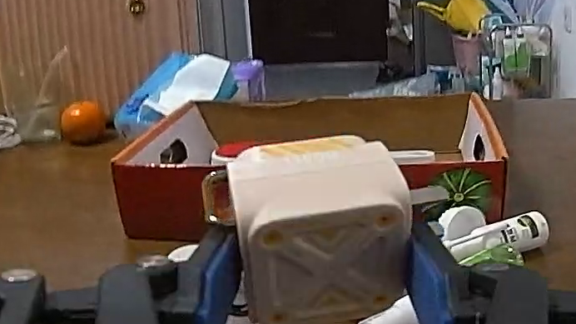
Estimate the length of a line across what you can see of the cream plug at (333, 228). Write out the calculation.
Real size: about 3.6 cm
Endpoints: (240, 245), (411, 215)
Apparent size = sqrt((411 - 240)^2 + (245 - 215)^2) = 174 px
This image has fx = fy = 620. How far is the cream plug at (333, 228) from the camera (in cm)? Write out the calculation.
Depth = focal length * real size / apparent size = 620 * 3.6 / 174 = 12.8 cm
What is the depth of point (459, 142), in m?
0.696
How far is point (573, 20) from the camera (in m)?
2.011
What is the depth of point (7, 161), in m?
0.751
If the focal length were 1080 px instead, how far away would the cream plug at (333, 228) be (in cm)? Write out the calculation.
Depth = focal length * real size / apparent size = 1080 * 3.6 / 174 = 22.3 cm
